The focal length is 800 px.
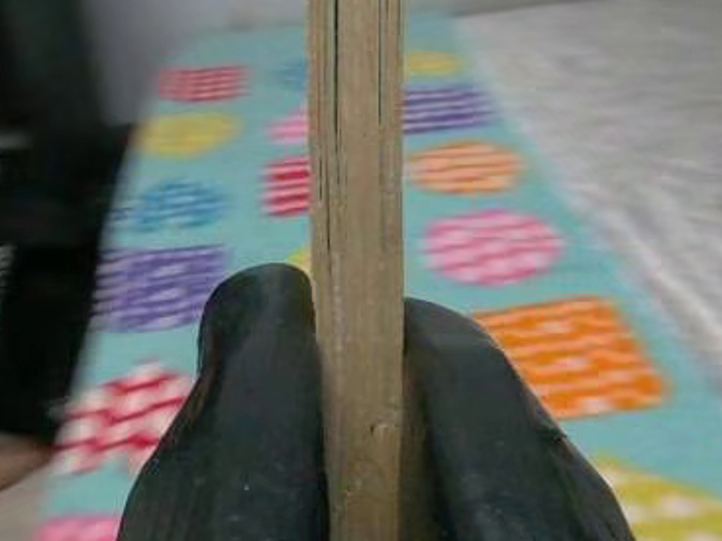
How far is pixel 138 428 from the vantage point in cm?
58.5

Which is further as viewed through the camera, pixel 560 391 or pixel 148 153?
pixel 148 153

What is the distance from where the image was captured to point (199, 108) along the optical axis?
1067 millimetres

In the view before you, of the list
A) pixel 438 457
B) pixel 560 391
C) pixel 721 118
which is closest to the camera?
pixel 438 457

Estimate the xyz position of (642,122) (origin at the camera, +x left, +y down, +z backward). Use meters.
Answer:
(-0.325, -0.172, -0.955)

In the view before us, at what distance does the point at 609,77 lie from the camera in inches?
42.39

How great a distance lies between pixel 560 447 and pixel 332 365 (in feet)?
0.074

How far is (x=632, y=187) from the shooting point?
2.733 ft

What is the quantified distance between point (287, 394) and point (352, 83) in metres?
0.031

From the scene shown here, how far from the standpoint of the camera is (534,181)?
2.815 feet

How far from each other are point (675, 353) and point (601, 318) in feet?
0.208

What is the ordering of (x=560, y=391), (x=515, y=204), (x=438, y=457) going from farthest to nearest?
1. (x=515, y=204)
2. (x=560, y=391)
3. (x=438, y=457)

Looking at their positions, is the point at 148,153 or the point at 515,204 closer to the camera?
the point at 515,204

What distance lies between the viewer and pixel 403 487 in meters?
0.078

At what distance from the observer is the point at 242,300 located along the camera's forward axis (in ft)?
0.289

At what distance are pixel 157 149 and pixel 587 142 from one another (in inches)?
19.99

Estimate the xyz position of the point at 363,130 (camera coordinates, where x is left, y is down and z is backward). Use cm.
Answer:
(0.0, -1.4, -7.9)

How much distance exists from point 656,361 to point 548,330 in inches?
3.26

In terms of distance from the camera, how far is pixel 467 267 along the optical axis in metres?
0.735

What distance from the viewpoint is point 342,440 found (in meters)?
0.079

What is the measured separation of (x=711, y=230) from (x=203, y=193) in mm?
513

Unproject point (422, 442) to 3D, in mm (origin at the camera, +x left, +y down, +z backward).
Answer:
(-5, 15, -71)
